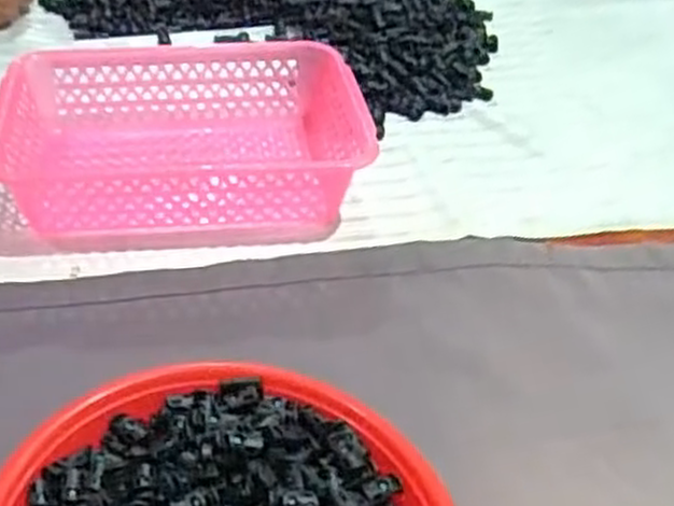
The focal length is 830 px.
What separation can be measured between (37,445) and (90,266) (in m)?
0.200

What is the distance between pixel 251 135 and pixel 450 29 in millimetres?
295

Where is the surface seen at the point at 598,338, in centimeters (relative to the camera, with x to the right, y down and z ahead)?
(17.9, 6.0, 61.9)

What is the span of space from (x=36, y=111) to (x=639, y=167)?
0.559 meters

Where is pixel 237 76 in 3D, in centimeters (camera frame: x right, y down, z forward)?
(-9.8, -17.1, 80.5)

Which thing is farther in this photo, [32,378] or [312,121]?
[312,121]

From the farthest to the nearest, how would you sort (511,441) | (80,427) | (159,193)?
(159,193) → (511,441) → (80,427)

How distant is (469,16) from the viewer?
1029mm

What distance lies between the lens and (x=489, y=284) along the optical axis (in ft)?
2.150

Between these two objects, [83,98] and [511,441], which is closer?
[511,441]

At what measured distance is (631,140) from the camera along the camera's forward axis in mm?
853

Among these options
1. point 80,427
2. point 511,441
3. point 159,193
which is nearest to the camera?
point 80,427

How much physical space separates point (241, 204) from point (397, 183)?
161 mm

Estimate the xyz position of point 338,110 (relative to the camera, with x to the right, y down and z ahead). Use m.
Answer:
(0.000, -0.135, 0.799)

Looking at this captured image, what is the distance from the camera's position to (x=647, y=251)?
2.343ft

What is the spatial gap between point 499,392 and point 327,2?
1.899 feet

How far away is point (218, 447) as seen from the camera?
47.9 cm

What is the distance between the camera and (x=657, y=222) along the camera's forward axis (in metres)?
0.754

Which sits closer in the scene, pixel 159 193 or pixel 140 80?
pixel 159 193

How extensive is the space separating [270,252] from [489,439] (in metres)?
0.226

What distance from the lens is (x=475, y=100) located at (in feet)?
2.942

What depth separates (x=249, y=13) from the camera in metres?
1.022

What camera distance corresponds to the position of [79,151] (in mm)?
779
